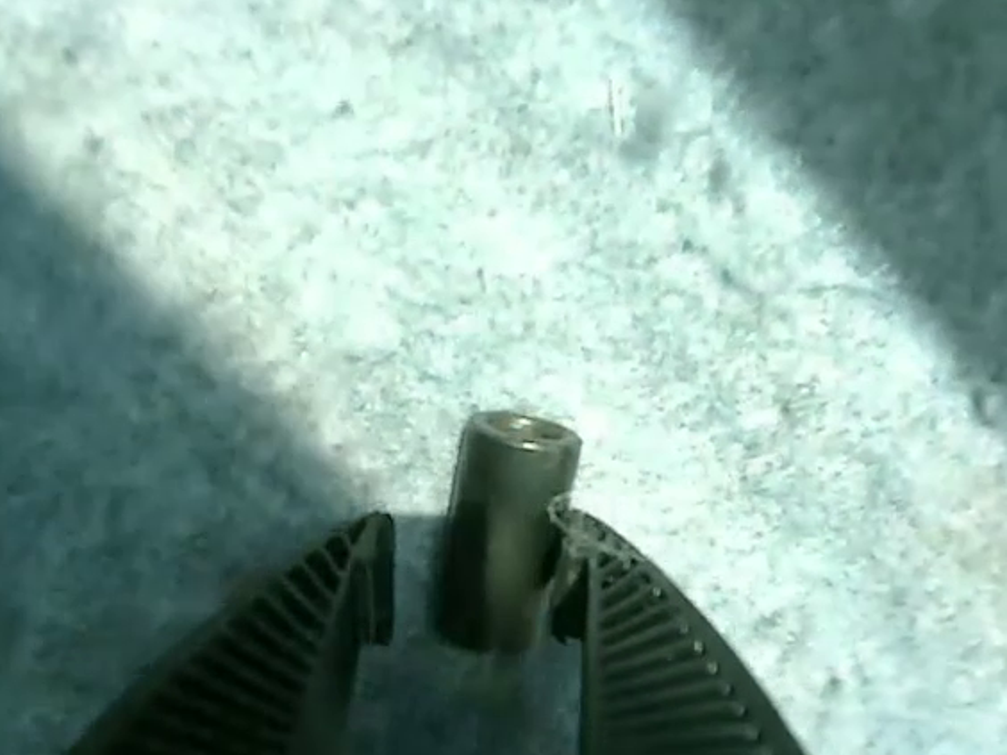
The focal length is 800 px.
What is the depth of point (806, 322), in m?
0.129
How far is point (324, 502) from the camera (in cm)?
13.2
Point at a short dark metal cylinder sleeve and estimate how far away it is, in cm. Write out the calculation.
Location: (516, 464)
Opposite edges: (479, 651), (526, 416)
Span in the image = sqrt((526 - 479)^2 + (651 - 416)^2) = 240 px
Actual span ≈ 3.5 cm
Depth = focal length * actual span / span in the image = 800 * 3.5 / 240 = 11.7 cm
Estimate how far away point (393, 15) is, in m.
0.117
